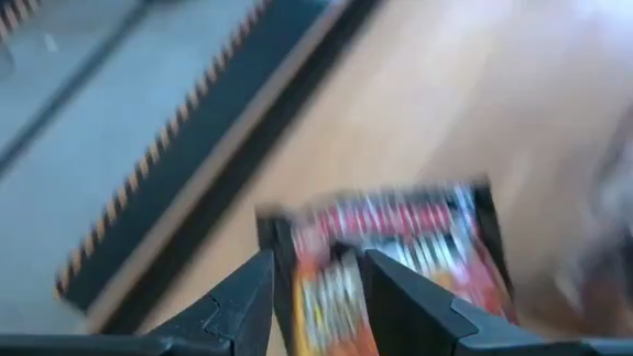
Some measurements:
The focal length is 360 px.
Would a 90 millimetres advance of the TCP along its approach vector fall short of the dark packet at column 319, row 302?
no

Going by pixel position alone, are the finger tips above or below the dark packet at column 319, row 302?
above

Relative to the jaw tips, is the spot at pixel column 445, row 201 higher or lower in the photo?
higher

